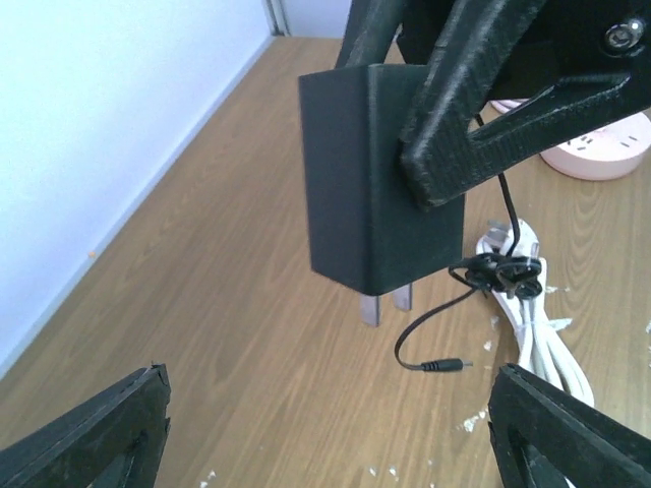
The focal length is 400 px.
Which is at a greater distance from the camera, the spot at pixel (237, 118) or the spot at pixel (446, 172)?
A. the spot at pixel (237, 118) B. the spot at pixel (446, 172)
Answer:
A.
Verify: the spot at pixel (385, 212) has smaller depth from the camera than the spot at pixel (613, 261).
A. No B. Yes
Answer:
B.
From the camera, how far is the spot at pixel (416, 85)?
A. 0.134m B. 0.080m C. 0.029m D. 0.048m
Answer:
B.
what is distance of the spot at pixel (611, 90) to the camera
A. 0.097m B. 0.010m C. 0.022m D. 0.046m
Answer:
A.
What distance is the spot at pixel (348, 146) from the camera at?
A. 0.048m B. 0.083m C. 0.145m
Answer:
B.
Distance, the spot at pixel (611, 90) to the spot at pixel (416, 85)?
A. 0.055m B. 0.092m
Answer:
A.
